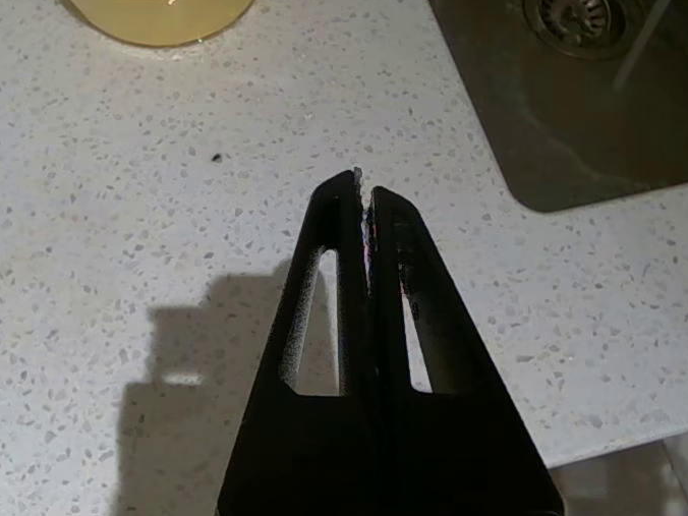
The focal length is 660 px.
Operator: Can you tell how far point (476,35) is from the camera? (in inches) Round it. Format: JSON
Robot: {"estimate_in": 24}
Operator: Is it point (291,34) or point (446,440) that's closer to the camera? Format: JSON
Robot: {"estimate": "point (446,440)"}
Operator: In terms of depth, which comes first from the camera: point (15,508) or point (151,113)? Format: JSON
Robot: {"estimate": "point (15,508)"}
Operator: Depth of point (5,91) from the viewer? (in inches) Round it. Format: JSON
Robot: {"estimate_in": 12}
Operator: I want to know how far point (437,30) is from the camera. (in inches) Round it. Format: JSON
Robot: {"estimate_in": 13}
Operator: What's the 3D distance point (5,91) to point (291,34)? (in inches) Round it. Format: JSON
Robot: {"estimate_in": 6}
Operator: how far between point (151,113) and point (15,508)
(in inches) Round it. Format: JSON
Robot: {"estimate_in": 7}
